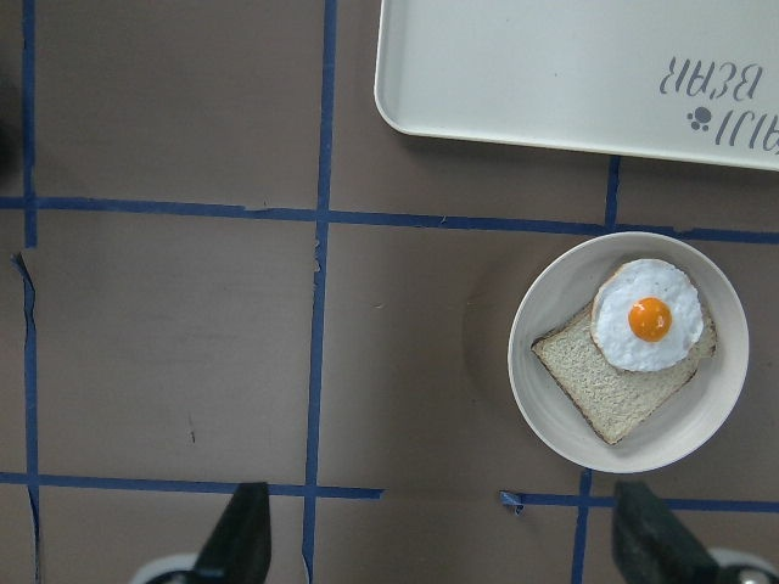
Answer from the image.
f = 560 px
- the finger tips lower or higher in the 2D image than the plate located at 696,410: lower
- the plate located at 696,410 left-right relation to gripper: right
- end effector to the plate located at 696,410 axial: 31.2 cm
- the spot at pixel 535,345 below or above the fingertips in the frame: above
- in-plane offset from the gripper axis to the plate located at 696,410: right 24.6 cm, down 7.5 cm
